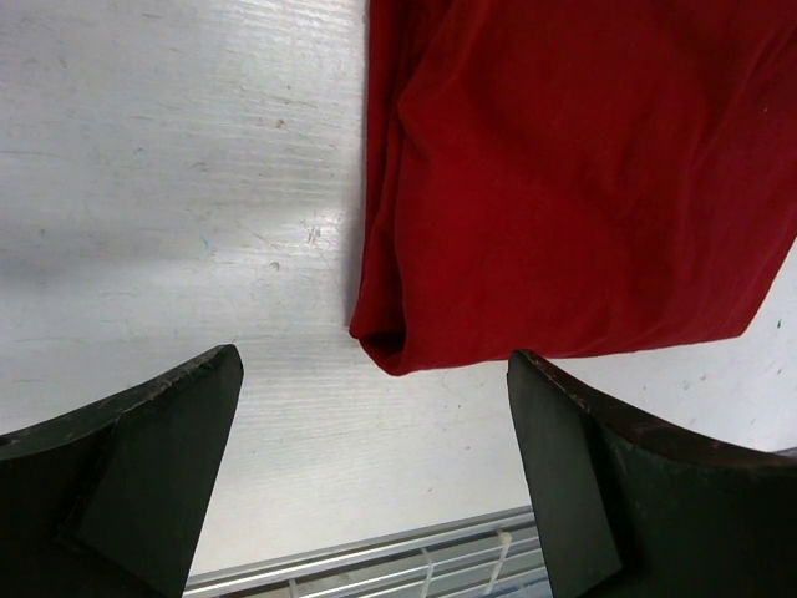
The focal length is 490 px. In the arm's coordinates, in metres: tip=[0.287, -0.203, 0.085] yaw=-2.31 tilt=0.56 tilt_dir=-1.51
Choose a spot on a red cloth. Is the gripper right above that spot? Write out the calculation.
Red cloth: pixel (582, 171)
Where the gripper would land: (310, 270)
Error right in the image ~ 0.110 m
Error up in the image ~ 0.038 m
Image right, in the arm's axes = (cos(yaw), sin(yaw)) = (cos(-2.31), sin(-2.31)) = (-0.674, -0.739)
Image up, in the arm's axes = (-sin(yaw), cos(yaw)) = (0.739, -0.674)
Move = error right * image right + error up * image up = 0.110 * (-0.674, -0.739) + 0.038 * (0.739, -0.674) = (-0.046, -0.107) m
Goal = tip + move = (0.287, -0.203) + (-0.046, -0.107) = (0.241, -0.310) m
Distance to move = sqrt((-0.046)**2 + (-0.107)**2) = 0.116 m
Lined up (within 0.02 m)? 0.116 >= 0.02, so no
